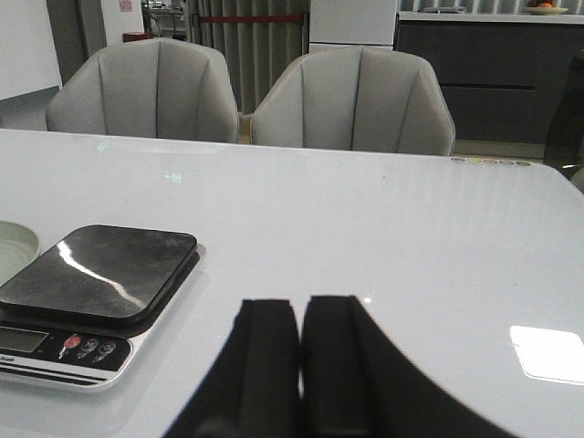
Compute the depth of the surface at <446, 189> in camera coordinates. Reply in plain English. The camera sees the surface at <446, 189> at a depth of 699 mm.
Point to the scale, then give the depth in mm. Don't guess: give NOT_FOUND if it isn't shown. <101, 275>, 402 mm
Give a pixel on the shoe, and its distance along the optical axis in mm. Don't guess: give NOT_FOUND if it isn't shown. NOT_FOUND
